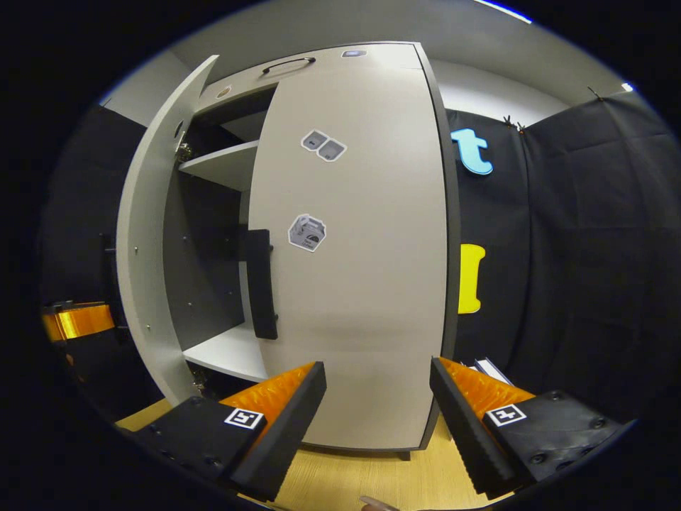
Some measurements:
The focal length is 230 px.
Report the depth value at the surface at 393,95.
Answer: around 243 mm
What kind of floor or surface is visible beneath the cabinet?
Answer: A light wood-look surface
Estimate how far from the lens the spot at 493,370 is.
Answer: around 395 mm
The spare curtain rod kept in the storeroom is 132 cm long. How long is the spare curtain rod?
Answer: 132 cm
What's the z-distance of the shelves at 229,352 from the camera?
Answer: around 410 mm
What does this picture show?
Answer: A fisheye view of a pale cabinet with one door open and shelves inside, with a gripper's black and orange fingers in front and dark curtains around it.
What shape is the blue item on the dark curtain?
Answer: Like a lowercase letter t
